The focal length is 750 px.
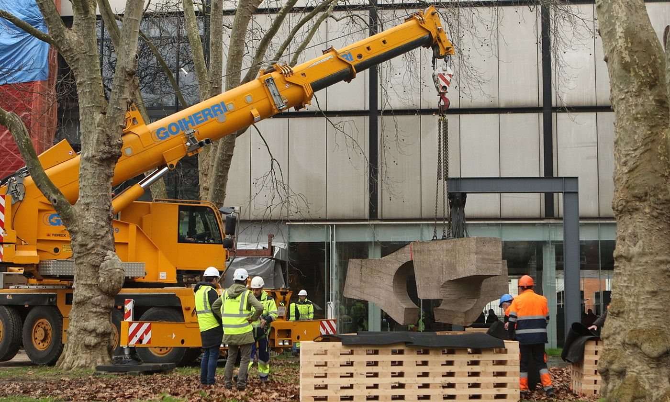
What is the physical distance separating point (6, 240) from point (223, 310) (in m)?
4.98

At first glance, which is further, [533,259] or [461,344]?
[533,259]

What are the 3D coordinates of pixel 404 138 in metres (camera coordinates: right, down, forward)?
(2.18, -1.95, 23.55)

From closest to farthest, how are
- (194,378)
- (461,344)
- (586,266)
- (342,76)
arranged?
(461,344) → (194,378) → (342,76) → (586,266)

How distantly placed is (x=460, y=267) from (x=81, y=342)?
21.5 feet

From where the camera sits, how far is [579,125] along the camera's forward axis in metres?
23.2

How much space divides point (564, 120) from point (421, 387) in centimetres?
1615

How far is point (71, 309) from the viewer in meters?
14.3

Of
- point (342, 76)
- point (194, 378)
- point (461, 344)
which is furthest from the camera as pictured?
point (342, 76)

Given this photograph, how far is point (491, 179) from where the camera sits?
15.3m

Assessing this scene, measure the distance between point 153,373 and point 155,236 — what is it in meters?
3.52

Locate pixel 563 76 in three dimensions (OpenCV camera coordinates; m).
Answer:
(7.05, -3.84, 23.27)

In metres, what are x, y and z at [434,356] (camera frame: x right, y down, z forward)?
(1.20, 1.87, 9.05)

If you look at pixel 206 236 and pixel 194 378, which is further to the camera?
pixel 206 236

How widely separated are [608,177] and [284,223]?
10.1 meters

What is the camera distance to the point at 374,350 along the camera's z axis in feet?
29.5

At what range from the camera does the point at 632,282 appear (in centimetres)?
816

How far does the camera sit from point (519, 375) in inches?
357

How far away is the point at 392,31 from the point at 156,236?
6440 millimetres

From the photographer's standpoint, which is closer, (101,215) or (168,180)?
(101,215)

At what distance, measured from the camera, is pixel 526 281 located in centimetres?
1071

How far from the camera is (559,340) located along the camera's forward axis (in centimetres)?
2283

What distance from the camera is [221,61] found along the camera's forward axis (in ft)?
60.8
